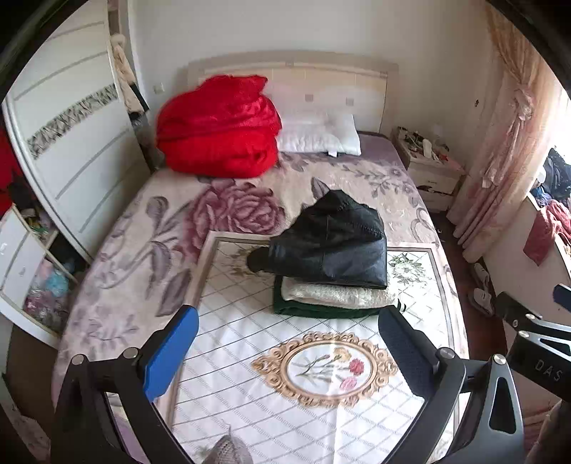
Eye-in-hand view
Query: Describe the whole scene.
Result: A bed with a floral cover stands in a bedroom, with a red bundle and a white pillow near the headboard. A patterned white sheet lies over the bed with a small pile of dark and light fabric on it. Pink curtains hang on the right, and dark gripper fingers reach in from the bottom of the view.
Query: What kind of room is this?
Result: A bedroom
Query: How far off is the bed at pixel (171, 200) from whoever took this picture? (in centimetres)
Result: Approx. 91.0 cm.
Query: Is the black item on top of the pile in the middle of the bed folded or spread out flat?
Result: Folded
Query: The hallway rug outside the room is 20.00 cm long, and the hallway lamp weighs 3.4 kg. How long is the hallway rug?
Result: 20.00 cm
